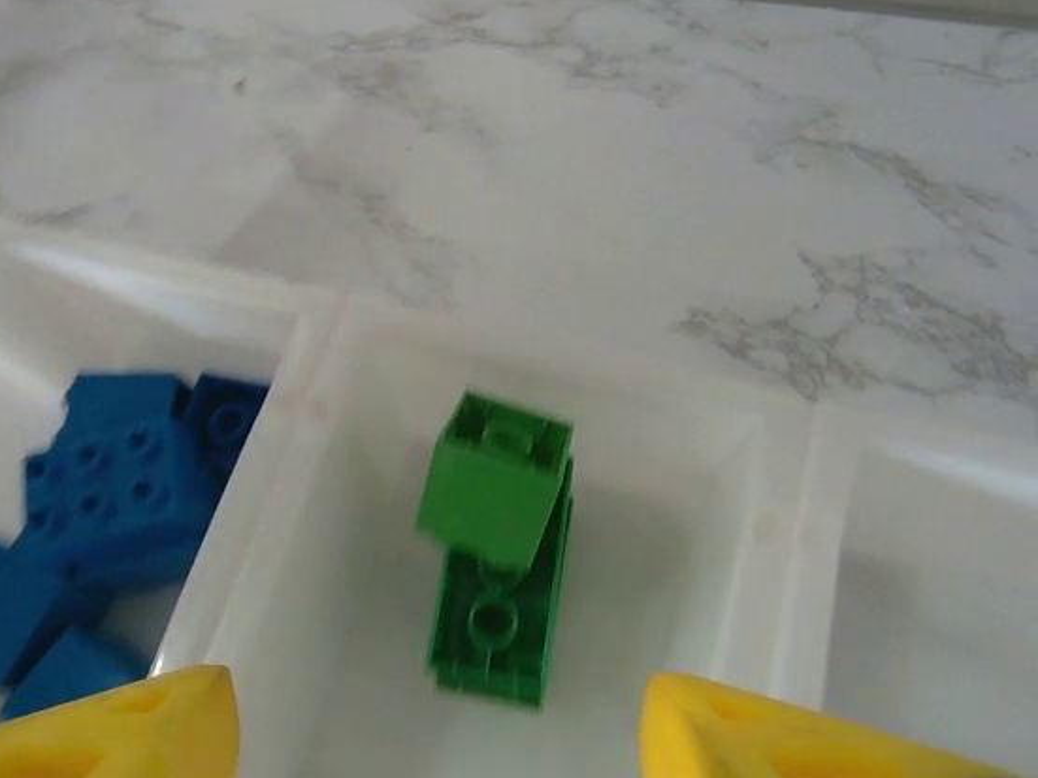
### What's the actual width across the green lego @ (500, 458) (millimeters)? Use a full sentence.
The width of the green lego @ (500, 458) is 31 millimeters.

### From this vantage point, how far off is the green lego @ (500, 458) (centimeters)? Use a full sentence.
Looking through the camera, the green lego @ (500, 458) is about 18.0 centimeters away.

